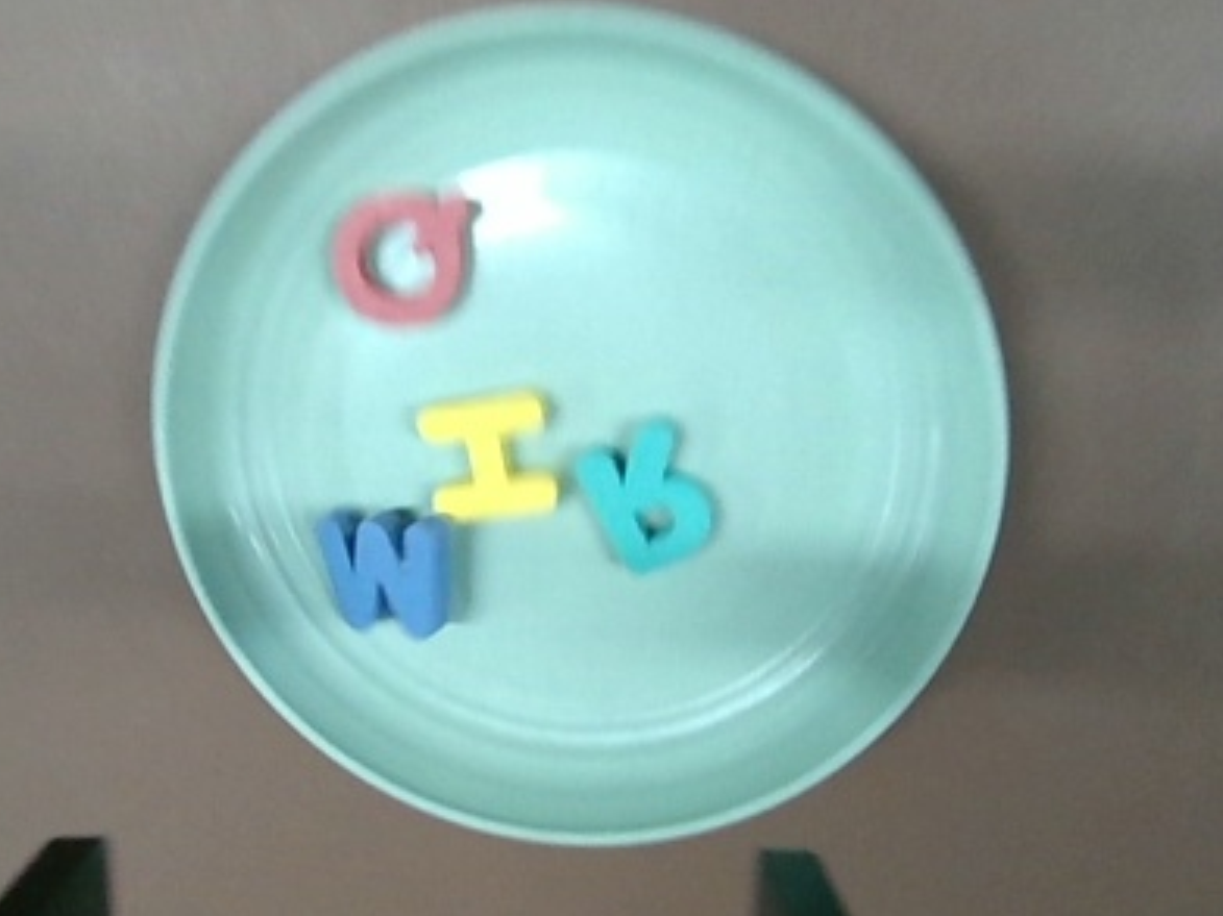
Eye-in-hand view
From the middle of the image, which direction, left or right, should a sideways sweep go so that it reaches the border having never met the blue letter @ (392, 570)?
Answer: right
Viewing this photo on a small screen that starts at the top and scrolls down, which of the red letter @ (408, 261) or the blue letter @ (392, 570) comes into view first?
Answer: the red letter
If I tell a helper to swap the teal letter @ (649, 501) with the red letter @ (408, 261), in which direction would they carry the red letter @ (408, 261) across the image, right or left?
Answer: right
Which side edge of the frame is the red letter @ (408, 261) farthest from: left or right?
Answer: right
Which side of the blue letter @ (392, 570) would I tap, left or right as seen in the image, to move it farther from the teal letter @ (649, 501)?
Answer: right
